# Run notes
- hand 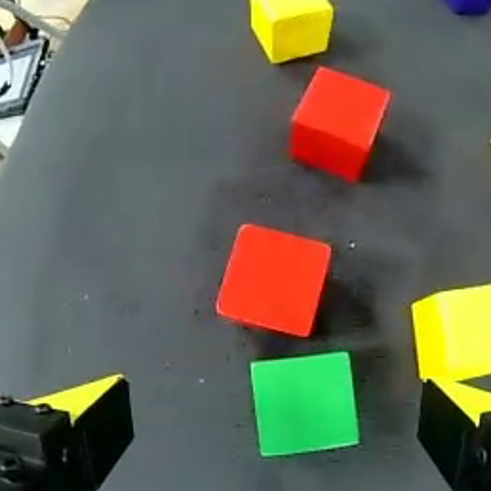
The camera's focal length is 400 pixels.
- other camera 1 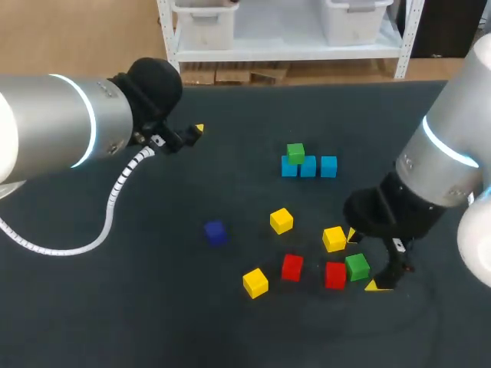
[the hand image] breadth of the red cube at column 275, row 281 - 30 mm
